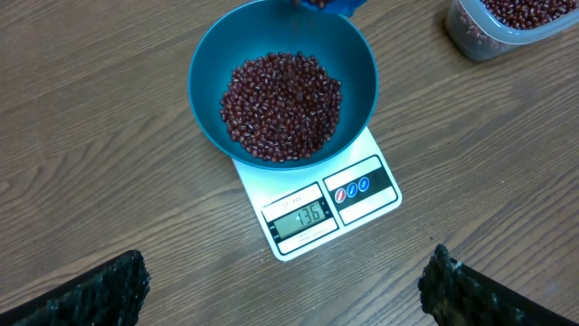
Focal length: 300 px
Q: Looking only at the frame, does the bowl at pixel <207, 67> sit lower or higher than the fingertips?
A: Higher
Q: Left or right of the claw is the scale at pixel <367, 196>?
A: Right
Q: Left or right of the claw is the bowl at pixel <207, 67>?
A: Left
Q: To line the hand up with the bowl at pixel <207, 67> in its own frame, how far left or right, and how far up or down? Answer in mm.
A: Left by 80mm and up by 31mm
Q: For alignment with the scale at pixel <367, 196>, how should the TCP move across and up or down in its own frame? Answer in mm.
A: Right by 85mm and down by 101mm
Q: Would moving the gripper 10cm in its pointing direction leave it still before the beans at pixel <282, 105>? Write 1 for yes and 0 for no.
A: 1
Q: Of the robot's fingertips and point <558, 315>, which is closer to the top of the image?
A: The robot's fingertips
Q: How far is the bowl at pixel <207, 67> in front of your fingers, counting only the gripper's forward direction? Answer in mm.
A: 225mm
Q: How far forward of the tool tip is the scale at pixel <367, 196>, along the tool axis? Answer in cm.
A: 20.2cm
